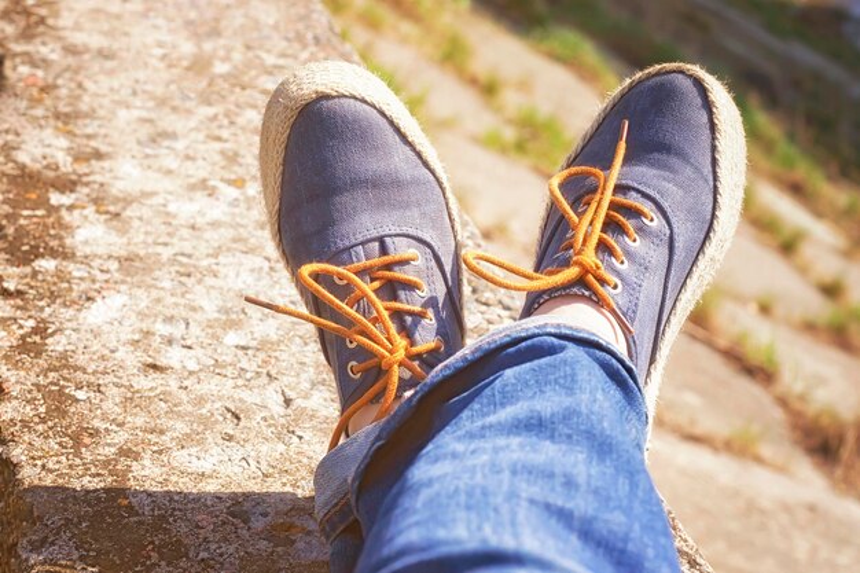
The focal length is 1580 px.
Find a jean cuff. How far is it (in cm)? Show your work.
Pixel: (371, 437)
Opposite edges: (316, 492), (563, 322)
Size in the image = √((563 − 316)² + (492 − 322)²) = 300 px
Physical size ≈ 14.3 cm
Distance from the camera = focal length × physical size / size in the image = 1580 × 14.3 / 300 = 75.3 cm
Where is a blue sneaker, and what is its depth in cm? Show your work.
Pixel: (361, 232)
Opposite edges: (320, 62), (400, 395)
Size in the image = √((400 − 320)² + (395 − 62)²) = 342 px
Physical size ≈ 20.1 cm
Distance from the camera = focal length × physical size / size in the image = 1580 × 20.1 / 342 = 92.9 cm
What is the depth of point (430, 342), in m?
0.867
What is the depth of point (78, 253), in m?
0.959
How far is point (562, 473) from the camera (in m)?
0.688
